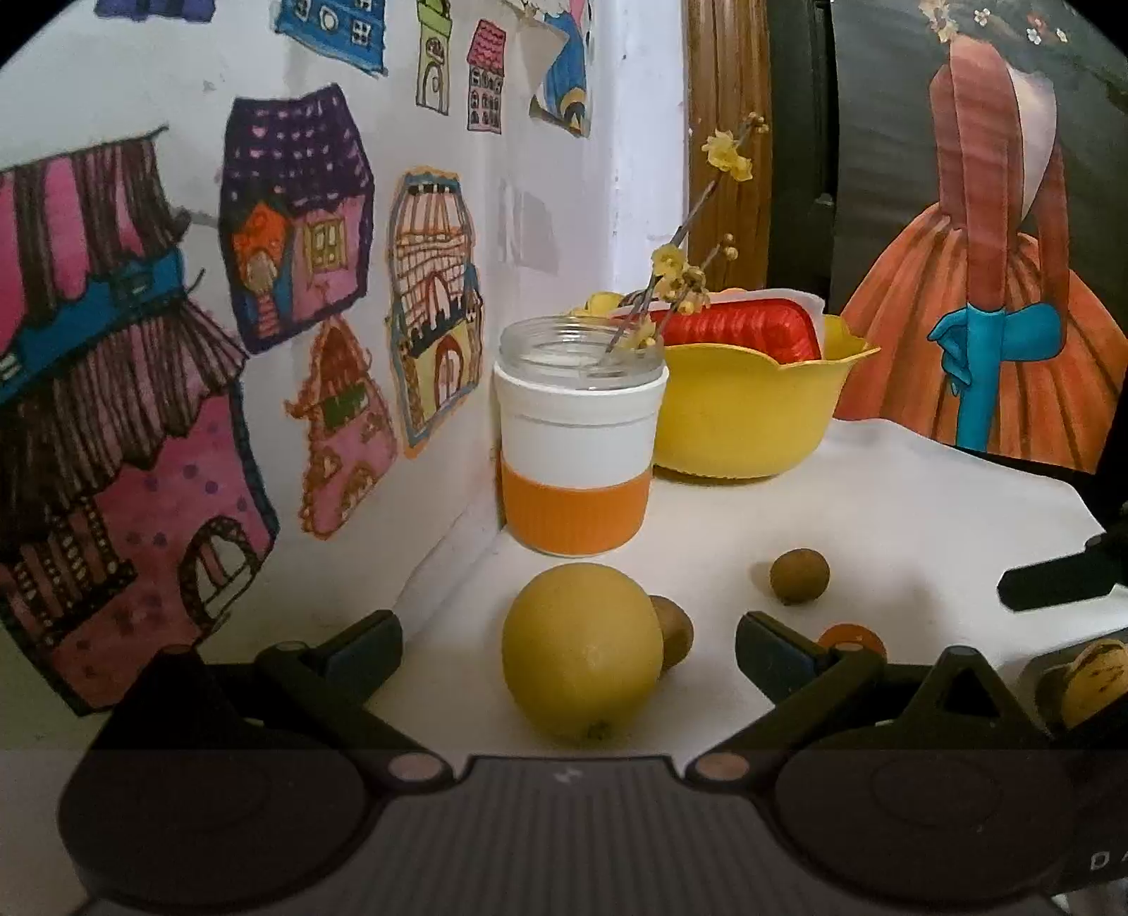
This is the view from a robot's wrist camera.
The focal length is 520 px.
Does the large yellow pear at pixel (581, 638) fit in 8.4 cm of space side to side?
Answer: yep
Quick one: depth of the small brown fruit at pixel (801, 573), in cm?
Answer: The camera is 22.8 cm from the small brown fruit at pixel (801, 573).
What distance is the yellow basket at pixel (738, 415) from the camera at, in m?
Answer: The depth is 0.285 m.
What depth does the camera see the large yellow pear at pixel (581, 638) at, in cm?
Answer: About 15.3 cm from the camera.
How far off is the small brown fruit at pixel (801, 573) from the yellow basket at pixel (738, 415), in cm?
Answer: I'd say 10.1 cm.
